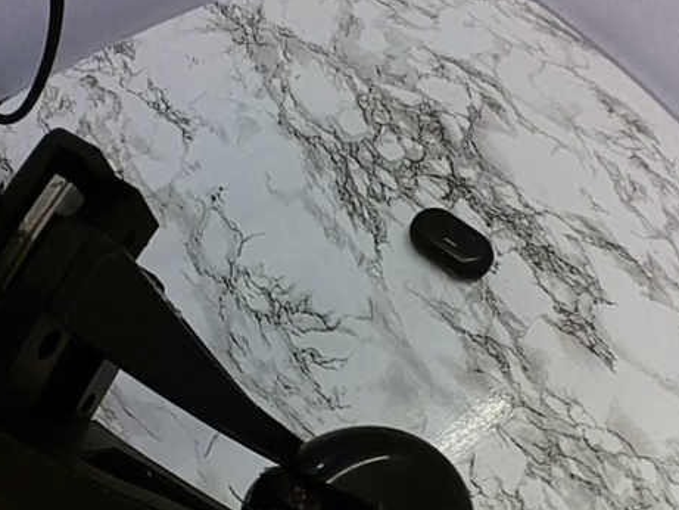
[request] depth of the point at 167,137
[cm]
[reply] Roughly 41.9 centimeters.
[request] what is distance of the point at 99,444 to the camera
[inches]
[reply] Roughly 4.7 inches.
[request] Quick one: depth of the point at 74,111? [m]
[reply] Roughly 0.431 meters.
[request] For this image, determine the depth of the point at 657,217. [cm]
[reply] Roughly 41.8 centimeters.
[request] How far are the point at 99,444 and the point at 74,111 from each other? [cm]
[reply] Roughly 41.2 centimeters.
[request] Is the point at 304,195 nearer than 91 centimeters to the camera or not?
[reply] Yes.
